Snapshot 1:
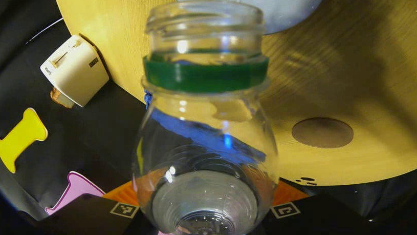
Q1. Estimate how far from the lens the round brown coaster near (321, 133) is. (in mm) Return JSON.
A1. {"result_mm": 237}

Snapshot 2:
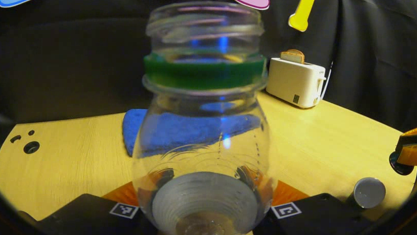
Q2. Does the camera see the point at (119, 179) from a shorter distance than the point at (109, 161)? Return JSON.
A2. {"result": true}

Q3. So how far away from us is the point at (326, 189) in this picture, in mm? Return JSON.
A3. {"result_mm": 170}

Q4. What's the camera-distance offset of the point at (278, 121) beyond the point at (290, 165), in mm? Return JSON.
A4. {"result_mm": 136}

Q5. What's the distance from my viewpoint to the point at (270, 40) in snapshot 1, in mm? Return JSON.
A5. {"result_mm": 142}

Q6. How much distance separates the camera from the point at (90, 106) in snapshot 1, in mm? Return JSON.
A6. {"result_mm": 465}

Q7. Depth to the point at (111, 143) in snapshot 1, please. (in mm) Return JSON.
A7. {"result_mm": 437}

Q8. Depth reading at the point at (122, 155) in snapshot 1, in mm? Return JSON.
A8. {"result_mm": 432}

